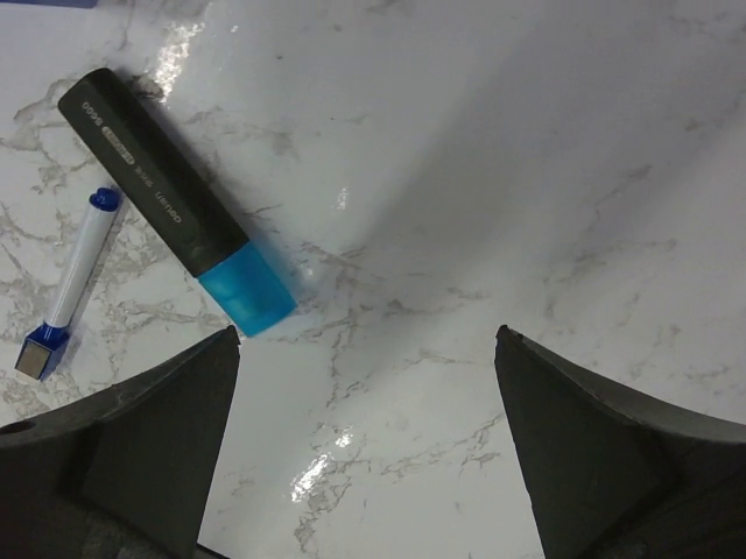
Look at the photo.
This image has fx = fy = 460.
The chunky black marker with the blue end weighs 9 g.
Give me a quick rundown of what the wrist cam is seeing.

Two pen-like items lie on a glossy, marble-patterned surface on the left side of the view, and the rest of the surface is mostly clear. Dark gripper fingers come in from the bottom corners, and a bit of something bluish-purple shows at the top left corner.

whats the distance gripper tips -> the thin pen at pixel x=70, y=285
Tell me briefly.

Around 13.1 centimetres, I'd say.

What's the approach-axis offset to the black-and-blue highlighter at pixel x=175, y=204 from the fingertips? Tell me briefly.

4.3 centimetres forward.

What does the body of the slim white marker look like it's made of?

It looks like plastic.

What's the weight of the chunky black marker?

9 g

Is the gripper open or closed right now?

Open

Operator question: is the black-and-blue highlighter at pixel x=175, y=204 on the right of the gripper? Write 1 for yes and 0 for no.

0

